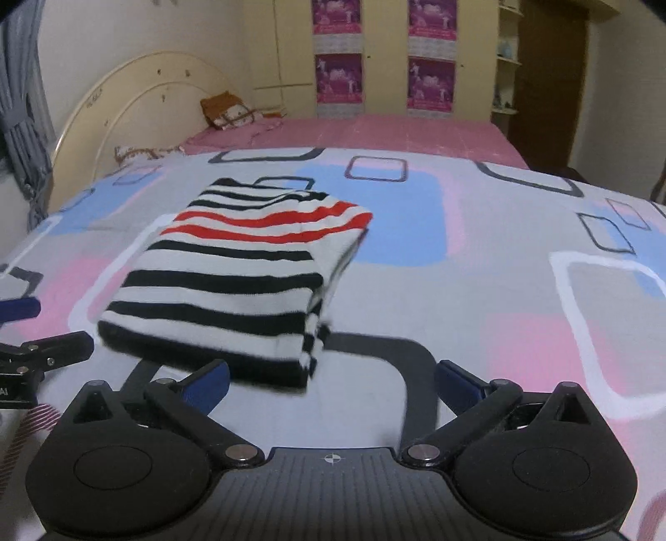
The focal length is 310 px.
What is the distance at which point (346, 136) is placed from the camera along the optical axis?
1488 millimetres

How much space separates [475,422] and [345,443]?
0.141 m

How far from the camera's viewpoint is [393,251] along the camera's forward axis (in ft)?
1.129

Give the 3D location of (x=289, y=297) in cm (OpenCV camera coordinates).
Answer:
(-3.3, 0.6, 23.0)

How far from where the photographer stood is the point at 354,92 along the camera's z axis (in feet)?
7.304

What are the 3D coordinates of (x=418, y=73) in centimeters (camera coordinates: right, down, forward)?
(68.4, -175.2, 202.4)

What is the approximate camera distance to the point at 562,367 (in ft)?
0.705

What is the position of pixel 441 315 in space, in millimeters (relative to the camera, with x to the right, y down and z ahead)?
(97, 24, 272)

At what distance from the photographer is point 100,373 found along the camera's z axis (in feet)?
0.737

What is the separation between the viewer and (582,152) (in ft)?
7.783

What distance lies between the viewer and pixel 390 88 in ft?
7.072

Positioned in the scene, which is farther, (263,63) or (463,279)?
(263,63)

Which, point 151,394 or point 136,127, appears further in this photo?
point 136,127

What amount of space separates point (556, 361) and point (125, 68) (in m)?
1.784

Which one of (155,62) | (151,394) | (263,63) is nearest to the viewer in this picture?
(151,394)

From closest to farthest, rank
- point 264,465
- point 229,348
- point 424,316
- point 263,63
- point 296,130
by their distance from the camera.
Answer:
point 264,465
point 229,348
point 424,316
point 296,130
point 263,63

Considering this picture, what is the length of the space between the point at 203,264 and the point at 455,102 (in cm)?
267.2

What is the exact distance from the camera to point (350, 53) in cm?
199.6

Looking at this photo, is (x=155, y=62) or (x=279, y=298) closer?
(x=279, y=298)

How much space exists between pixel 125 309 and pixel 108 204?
41.4 cm

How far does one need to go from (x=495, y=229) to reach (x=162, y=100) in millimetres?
1745

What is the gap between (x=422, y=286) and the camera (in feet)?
0.987

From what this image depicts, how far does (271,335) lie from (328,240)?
0.115 meters
